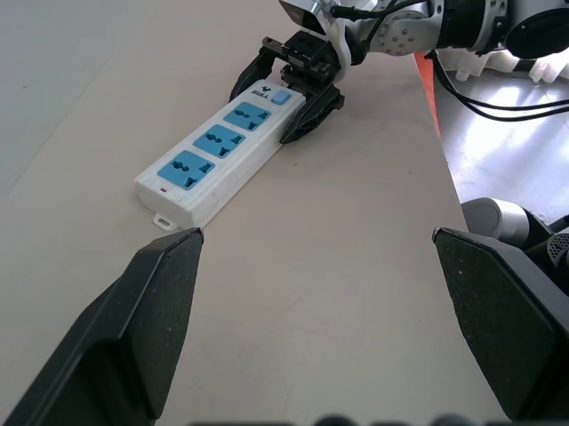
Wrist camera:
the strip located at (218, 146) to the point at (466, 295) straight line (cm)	24.4
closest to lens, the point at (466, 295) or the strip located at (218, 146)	point at (466, 295)
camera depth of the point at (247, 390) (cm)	20.6
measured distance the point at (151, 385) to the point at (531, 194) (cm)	162.2
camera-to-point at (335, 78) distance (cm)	34.5
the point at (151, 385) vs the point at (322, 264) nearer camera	point at (151, 385)
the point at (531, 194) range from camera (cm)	135.0
